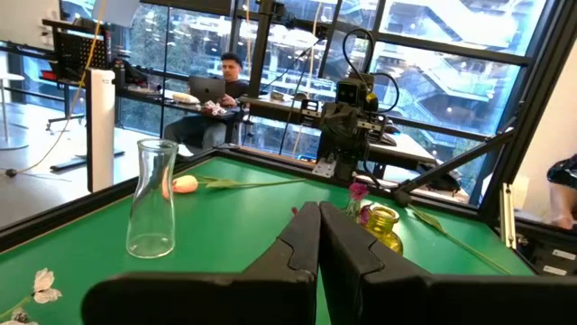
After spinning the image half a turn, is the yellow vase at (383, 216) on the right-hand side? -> no
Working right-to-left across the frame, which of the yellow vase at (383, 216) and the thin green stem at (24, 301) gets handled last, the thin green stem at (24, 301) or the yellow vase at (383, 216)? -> the thin green stem
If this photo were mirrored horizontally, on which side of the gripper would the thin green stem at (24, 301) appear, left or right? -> right
